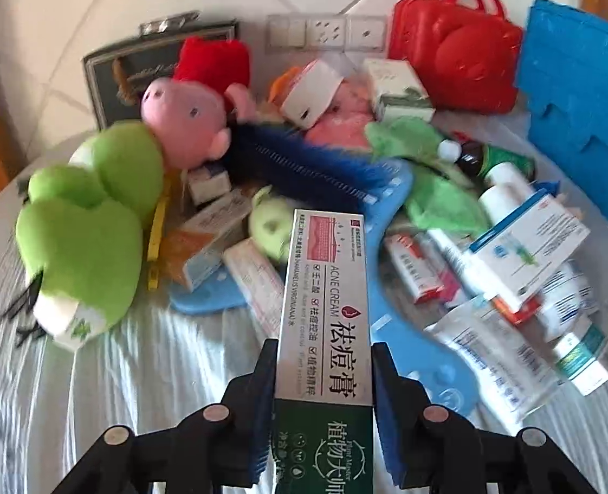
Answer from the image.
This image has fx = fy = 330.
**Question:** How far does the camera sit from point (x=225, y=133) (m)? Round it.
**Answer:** I'd estimate 0.32 m.

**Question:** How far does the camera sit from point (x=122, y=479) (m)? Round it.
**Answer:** I'd estimate 0.05 m.

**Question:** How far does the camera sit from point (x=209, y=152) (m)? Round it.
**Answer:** I'd estimate 0.32 m.

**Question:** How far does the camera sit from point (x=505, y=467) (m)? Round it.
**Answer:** I'd estimate 0.06 m.

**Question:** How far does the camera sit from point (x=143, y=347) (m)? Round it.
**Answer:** I'd estimate 0.23 m.

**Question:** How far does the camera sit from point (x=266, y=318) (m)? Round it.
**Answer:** I'd estimate 0.23 m.

